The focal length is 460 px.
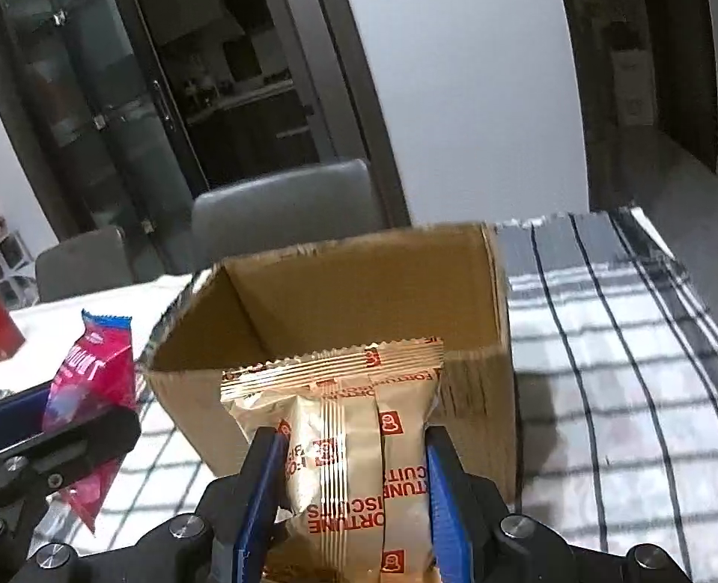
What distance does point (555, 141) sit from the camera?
1257 millimetres

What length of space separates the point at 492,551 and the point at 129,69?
1.857 metres

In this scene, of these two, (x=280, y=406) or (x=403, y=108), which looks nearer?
(x=280, y=406)

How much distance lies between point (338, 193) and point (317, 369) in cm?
63.2

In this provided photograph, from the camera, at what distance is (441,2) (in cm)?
108.9

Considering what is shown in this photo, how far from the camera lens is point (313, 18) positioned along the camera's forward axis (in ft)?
4.237

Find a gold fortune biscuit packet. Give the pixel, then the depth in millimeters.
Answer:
(352,459), 100 millimeters

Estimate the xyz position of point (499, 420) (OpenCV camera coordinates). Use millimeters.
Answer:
(77, 70, 237)

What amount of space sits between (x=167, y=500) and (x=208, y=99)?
3844 millimetres

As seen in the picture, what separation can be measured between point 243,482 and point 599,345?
15.52 inches

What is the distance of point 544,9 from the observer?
3.399 ft

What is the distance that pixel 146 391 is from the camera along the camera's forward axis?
53.2 centimetres

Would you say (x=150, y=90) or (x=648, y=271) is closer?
(x=648, y=271)

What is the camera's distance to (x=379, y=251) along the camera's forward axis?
35.9 centimetres

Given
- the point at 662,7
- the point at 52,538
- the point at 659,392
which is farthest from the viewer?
the point at 662,7

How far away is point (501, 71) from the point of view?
1173mm

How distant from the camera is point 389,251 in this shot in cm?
35.7

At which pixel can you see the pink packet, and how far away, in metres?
[93, 391], 0.134 metres

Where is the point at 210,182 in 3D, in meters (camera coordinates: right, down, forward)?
(-0.577, -0.430, 1.712)
